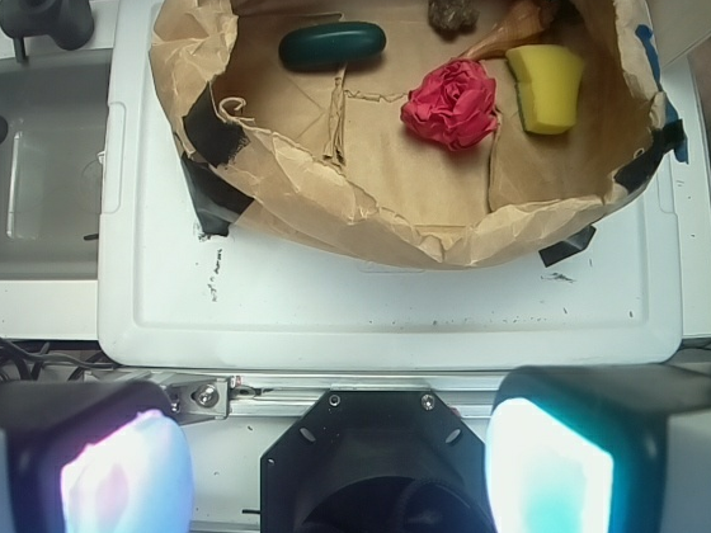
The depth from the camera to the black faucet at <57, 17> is 27 centimetres.
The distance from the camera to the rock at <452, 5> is 27 centimetres.
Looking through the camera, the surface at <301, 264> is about 28 centimetres away.
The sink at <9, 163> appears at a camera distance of 35 centimetres.
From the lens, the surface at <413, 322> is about 28 centimetres away.
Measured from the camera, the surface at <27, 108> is 34 centimetres away.
